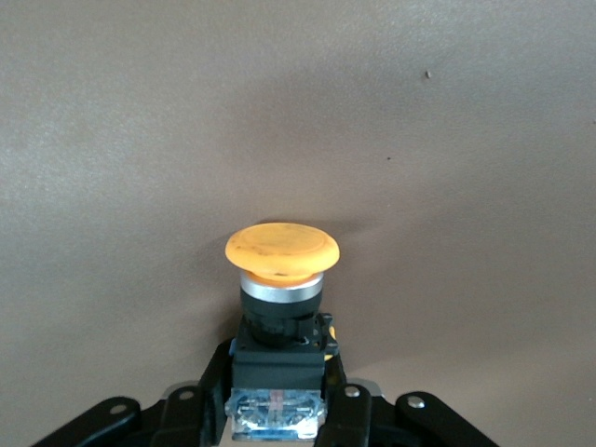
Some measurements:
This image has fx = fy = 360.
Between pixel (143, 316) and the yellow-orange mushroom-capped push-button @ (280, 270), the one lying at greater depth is pixel (143, 316).
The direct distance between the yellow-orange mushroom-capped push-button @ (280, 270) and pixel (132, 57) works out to 8.8 centimeters.
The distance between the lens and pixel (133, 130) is 12.8 centimeters.
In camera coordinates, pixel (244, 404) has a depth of 12.7 centimeters.
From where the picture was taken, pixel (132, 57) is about 12.2 centimeters away.
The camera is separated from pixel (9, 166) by 12.7 centimeters.
